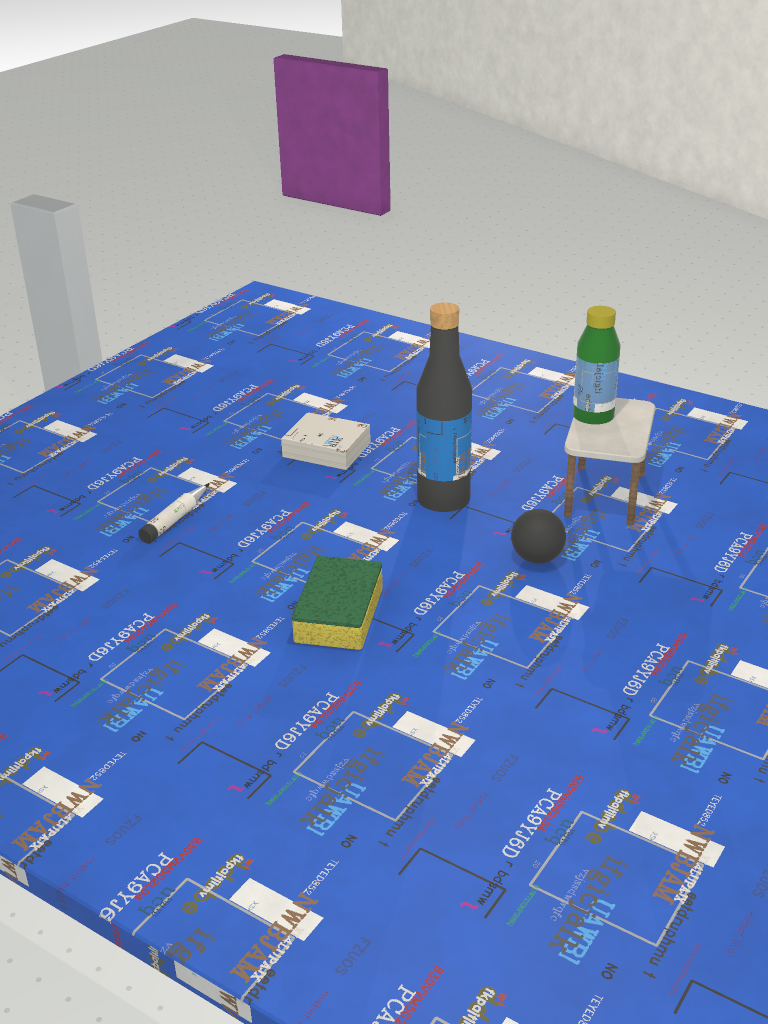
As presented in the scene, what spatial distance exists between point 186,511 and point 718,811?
2.185 ft

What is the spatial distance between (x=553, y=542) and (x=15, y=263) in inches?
123.07

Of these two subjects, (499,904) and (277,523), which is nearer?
(499,904)

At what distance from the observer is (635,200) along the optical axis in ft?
14.270

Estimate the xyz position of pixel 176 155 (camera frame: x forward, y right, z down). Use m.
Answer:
(4.906, -0.814, -1.399)

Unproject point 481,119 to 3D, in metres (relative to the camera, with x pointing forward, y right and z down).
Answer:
(5.241, 0.409, -1.645)

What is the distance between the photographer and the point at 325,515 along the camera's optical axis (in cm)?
139.0

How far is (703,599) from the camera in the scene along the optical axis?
4.087ft

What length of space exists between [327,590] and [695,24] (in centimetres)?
358.1

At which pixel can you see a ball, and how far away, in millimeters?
(538,536), 1268 millimeters

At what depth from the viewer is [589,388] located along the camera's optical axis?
134.5cm

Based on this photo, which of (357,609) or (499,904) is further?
(357,609)

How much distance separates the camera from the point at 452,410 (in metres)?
1.323

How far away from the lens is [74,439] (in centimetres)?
154.8

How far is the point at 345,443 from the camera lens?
147.1 centimetres

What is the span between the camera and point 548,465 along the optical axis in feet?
4.827

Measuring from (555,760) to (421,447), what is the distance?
425mm

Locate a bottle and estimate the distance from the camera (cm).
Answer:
(597,368), 133.0 cm

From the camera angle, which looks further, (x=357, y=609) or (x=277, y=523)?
(x=277, y=523)
